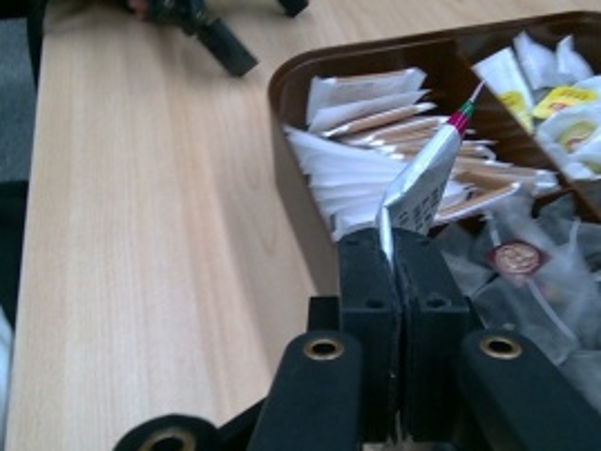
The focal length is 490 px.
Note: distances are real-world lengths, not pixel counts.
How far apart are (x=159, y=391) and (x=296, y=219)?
0.340ft

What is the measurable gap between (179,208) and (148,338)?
0.08m

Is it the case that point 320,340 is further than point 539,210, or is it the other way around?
point 539,210

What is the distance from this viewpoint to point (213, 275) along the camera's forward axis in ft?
0.84

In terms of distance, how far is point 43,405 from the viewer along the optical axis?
8.50 inches

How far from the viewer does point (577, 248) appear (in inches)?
7.69

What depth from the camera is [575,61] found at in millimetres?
306

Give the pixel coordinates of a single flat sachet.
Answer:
[421, 186]

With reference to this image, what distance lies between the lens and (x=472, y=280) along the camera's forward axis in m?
0.19

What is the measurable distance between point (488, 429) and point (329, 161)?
0.600 ft

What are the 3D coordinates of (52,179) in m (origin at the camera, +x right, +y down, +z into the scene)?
(-0.144, -0.027, 0.297)

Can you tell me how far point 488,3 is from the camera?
0.43m

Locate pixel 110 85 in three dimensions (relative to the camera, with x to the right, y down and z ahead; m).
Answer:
(-0.131, -0.097, 0.353)

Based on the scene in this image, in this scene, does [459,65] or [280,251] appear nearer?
[280,251]

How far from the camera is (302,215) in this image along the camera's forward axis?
23.5 centimetres

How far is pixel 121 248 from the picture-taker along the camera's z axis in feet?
0.88

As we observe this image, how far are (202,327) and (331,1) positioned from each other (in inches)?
12.72

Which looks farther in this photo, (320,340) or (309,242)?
(309,242)
